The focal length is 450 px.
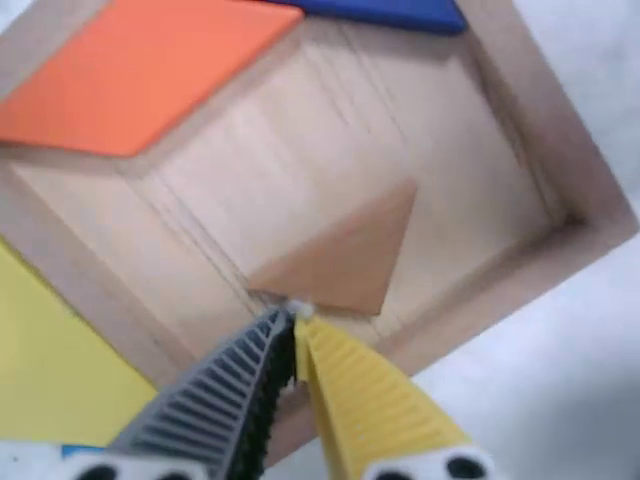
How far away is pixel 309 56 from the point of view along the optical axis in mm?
105

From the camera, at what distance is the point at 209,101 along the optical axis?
107mm

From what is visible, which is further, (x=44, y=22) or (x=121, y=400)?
(x=121, y=400)

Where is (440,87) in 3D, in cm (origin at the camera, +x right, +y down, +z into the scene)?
(2.9, -3.6, 10.7)

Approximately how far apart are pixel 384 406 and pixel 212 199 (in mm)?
63

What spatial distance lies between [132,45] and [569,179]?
10.3 centimetres

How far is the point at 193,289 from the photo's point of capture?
11.9 cm

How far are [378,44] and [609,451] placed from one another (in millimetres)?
136

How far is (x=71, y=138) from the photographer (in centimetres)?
10.2

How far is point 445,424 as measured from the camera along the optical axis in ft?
0.283

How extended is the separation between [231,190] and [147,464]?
63mm

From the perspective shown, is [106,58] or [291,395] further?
[291,395]

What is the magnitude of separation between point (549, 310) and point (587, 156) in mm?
44

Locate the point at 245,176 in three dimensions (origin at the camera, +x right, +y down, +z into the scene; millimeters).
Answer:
(-18, -16, 112)

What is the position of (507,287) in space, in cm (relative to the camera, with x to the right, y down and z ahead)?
(4.8, 1.2, 11.5)

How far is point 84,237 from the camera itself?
115mm

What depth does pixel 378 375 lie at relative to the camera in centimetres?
10.0

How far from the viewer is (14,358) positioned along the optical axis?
0.375ft

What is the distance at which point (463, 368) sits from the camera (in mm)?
129

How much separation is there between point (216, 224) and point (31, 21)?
2.30 inches
